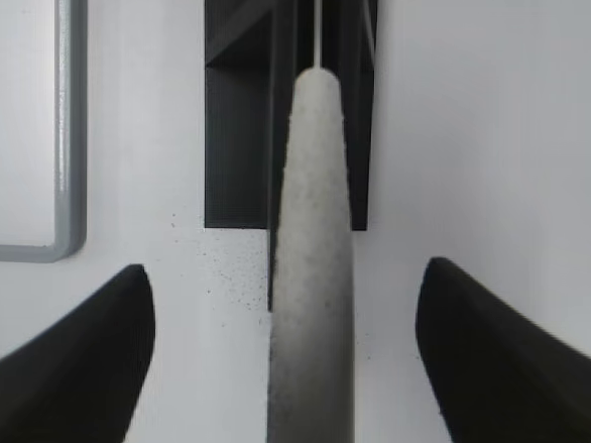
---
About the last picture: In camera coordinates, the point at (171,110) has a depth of 23cm.
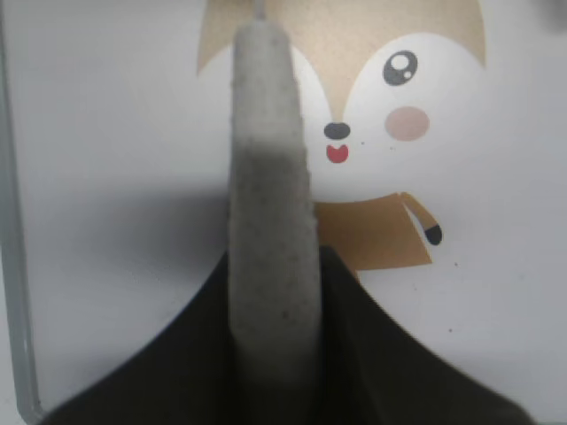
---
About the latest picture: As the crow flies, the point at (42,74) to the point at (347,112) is 10cm.
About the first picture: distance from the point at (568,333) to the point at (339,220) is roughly 22cm
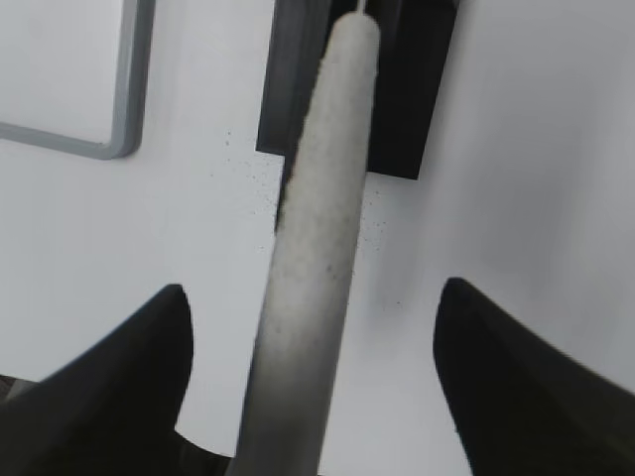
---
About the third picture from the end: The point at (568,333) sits 27cm from the camera.
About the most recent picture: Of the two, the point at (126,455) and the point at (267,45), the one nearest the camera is the point at (126,455).
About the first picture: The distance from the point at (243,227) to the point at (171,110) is 7cm.
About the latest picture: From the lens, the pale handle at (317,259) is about 10cm away.
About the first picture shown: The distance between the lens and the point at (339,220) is 10cm.
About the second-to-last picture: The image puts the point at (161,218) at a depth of 15cm.
